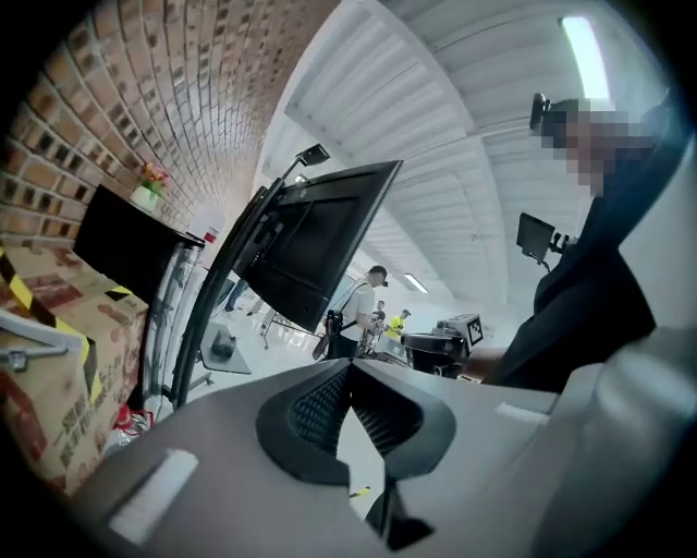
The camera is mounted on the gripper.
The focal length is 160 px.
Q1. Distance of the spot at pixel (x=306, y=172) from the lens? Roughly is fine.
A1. 265 centimetres

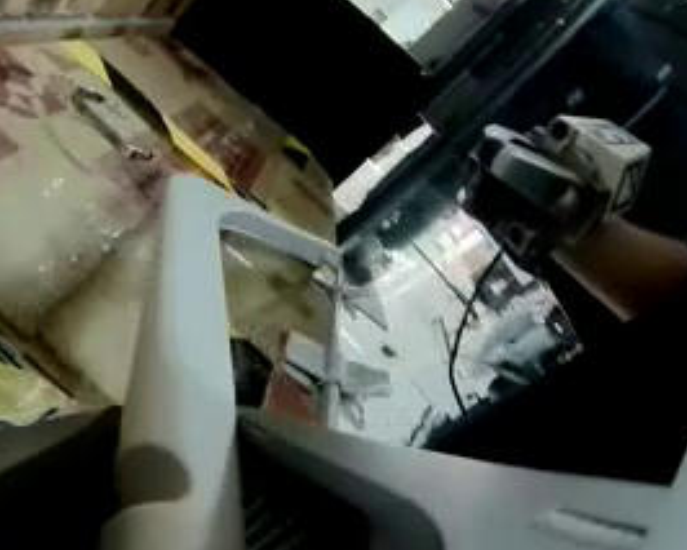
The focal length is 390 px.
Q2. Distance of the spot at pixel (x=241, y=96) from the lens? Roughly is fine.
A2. 60 centimetres

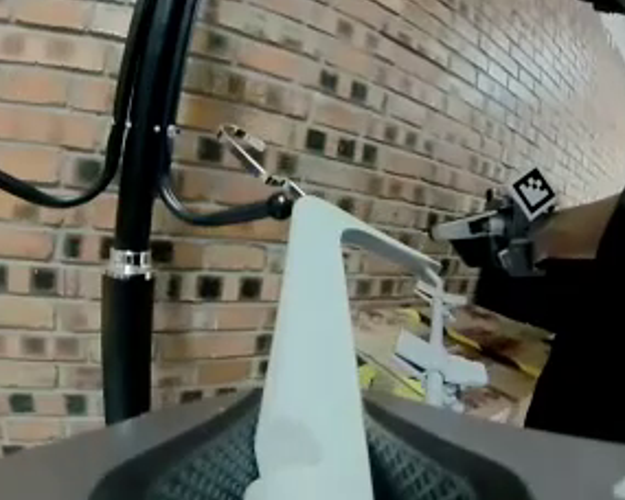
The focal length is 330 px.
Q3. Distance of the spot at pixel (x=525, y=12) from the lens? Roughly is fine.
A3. 91 centimetres

